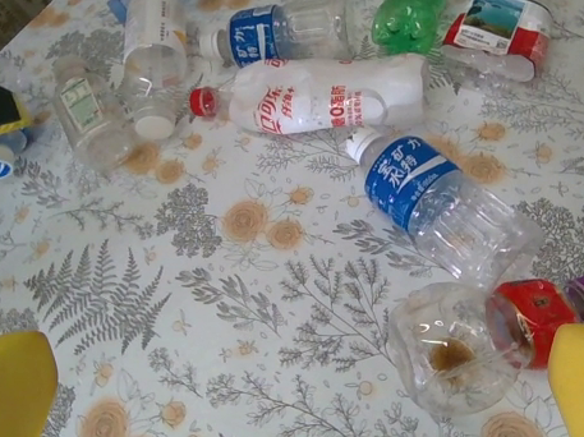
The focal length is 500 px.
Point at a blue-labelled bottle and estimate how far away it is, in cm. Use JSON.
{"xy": [459, 224], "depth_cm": 33.3}
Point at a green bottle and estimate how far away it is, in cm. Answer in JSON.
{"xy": [404, 26], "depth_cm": 46.2}
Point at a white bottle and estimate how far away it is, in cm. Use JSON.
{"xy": [276, 96], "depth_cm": 46.4}
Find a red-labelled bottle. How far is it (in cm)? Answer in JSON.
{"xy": [527, 311], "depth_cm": 29.6}
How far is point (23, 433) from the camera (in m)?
0.084
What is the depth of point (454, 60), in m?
0.463
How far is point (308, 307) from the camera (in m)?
0.389
